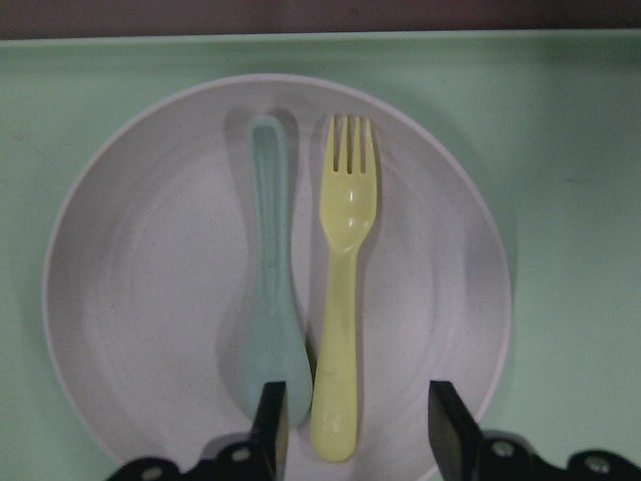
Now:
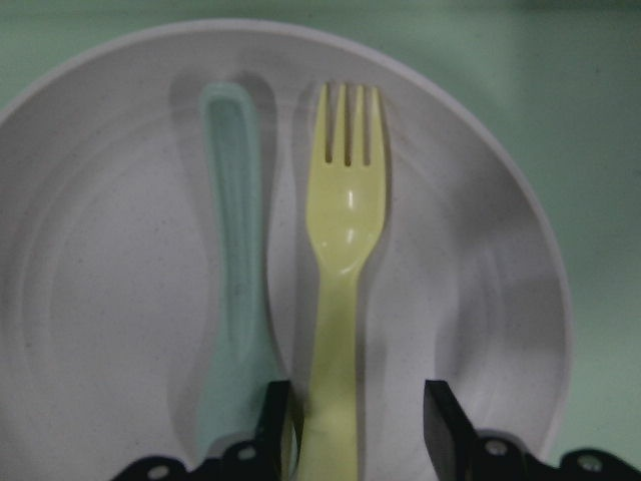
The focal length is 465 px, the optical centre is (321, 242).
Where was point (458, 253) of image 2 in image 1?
[430, 237]
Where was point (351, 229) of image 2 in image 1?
[351, 219]
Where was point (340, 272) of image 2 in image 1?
[343, 250]
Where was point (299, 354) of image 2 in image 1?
[314, 314]
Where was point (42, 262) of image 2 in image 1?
[127, 243]
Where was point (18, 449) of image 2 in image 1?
[103, 383]
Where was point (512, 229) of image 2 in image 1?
[467, 218]
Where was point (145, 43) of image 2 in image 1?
[212, 89]
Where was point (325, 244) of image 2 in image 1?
[333, 229]
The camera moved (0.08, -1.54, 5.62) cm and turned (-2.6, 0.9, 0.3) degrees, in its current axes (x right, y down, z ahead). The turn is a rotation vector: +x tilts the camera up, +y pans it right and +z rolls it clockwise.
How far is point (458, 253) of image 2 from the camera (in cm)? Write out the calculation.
Same point in image 1: (430, 237)
Lens distortion: small
Without the rotation = (430, 237) rotated by (2.6, -0.9, -0.3) degrees = (422, 215)
Shift in y = 215 − 253 = -38 px
Pixels from centre = 215 − 242 = -27 px
Depth = (focal length × move down − pixels from centre × move ahead) ÷ shift = (465 × (-1.54) − (-27) × 5.62) ÷ (-38) = (-716.1 − (-151.74)) ÷ (-38) = -564.36 ÷ (-38) = 14.9 cm
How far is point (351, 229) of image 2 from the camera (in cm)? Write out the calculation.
Same point in image 1: (351, 219)
Lens distortion: small
Without the rotation = (351, 219) rotated by (2.6, -0.9, -0.3) degrees = (344, 198)
Shift in y = 198 − 229 = -31 px
Pixels from centre = 198 − 242 = -44 px
Depth = (focal length × move down − pixels from centre × move ahead) ÷ shift = (465 × (-1.54) − (-44) × 5.62) ÷ (-31) = (-716.1 − (-247.28)) ÷ (-31) = -468.82 ÷ (-31) = 15.1 cm
